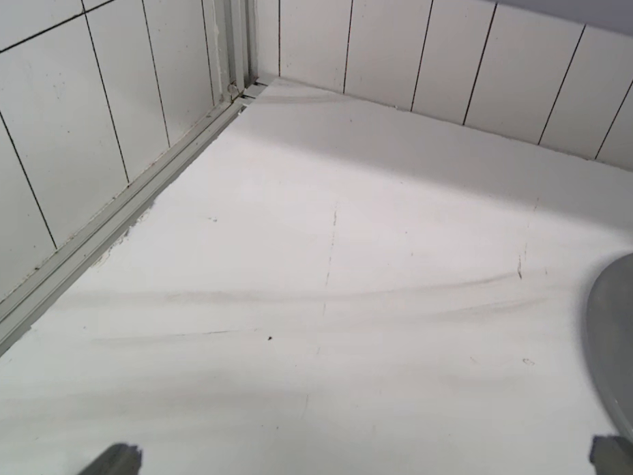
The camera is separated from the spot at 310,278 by 29.1 cm.
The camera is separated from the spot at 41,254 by 33.9 cm.
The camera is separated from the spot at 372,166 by 38.1 cm.
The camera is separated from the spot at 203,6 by 43.1 cm.
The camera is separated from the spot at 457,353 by 25.7 cm.
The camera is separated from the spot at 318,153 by 39.3 cm.
